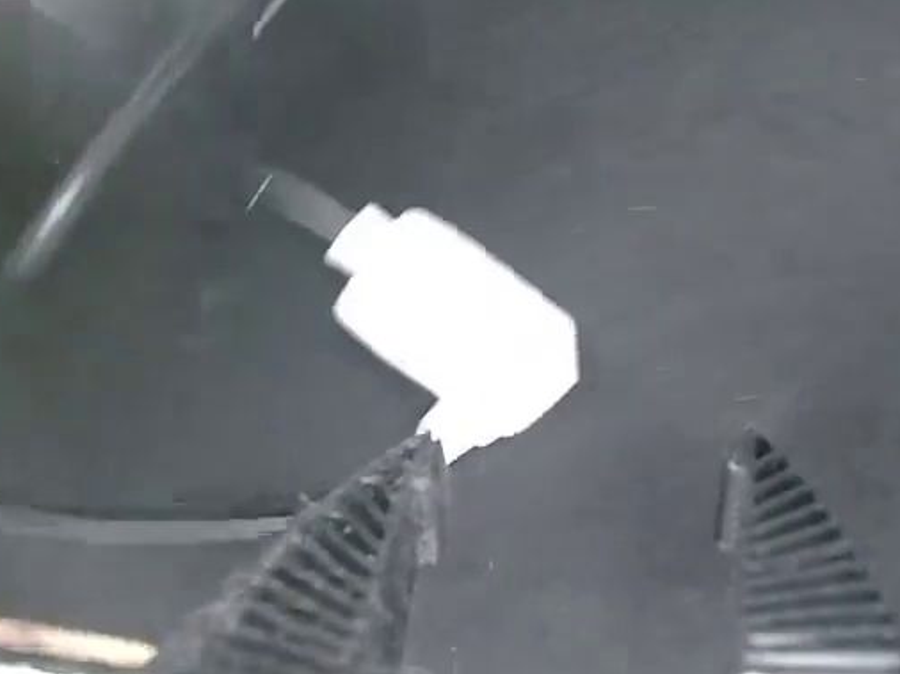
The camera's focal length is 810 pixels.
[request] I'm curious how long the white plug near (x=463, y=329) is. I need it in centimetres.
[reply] The true length of the white plug near (x=463, y=329), not its pixel size, is 6.6 centimetres.
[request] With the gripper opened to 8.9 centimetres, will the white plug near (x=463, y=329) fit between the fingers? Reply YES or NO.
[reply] YES
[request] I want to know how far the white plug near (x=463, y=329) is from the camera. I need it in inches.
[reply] Relative to the camera, the white plug near (x=463, y=329) sits at a depth of 7.5 inches.
